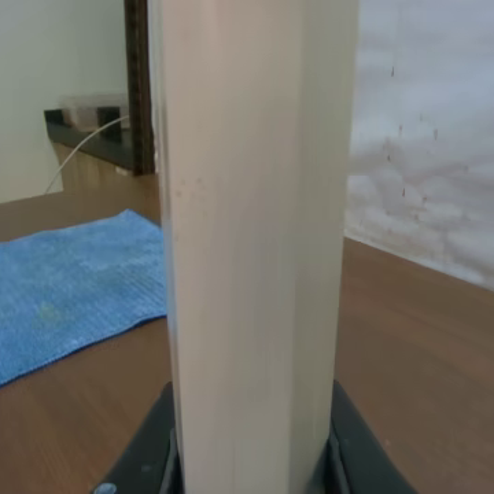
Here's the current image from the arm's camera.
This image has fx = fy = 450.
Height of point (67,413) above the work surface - 0 cm.
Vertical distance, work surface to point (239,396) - 20 cm.
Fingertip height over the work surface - 17 cm.
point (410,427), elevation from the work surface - 0 cm.
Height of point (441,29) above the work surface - 26 cm.
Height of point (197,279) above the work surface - 22 cm.
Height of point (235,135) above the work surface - 23 cm.
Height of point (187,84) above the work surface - 24 cm.
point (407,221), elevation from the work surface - 5 cm.
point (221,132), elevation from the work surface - 23 cm.
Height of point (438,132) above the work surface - 16 cm.
